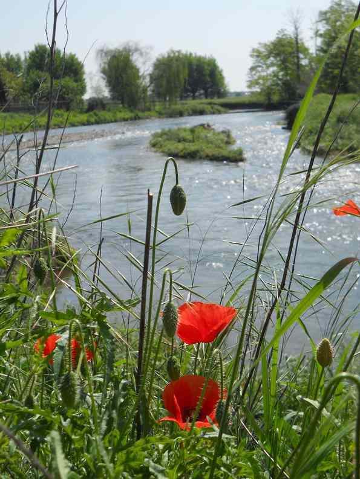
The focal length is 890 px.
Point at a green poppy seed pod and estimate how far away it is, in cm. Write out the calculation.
Pixel: (69, 389)
Endpoints: (69, 372), (69, 408)
Span in pixels = 408 - 372 = 36 px
Physical span: about 2.2 cm
Distance from the camera = focal length * physical span / span in pixels = 890 * 2.2 / 36 = 54.4 cm
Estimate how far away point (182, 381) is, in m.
0.645
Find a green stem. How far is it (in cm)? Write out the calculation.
Pixel: (154, 247)
Endpoints: (145, 354), (170, 156)
Span in pixels = sqrt((170 - 145)^2 + (354 - 156)^2) = 200 px
Physical span: about 13.9 cm
Distance from the camera = focal length * physical span / span in pixels = 890 * 13.9 / 200 = 61.9 cm
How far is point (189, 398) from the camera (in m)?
0.649
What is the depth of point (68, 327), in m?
0.586
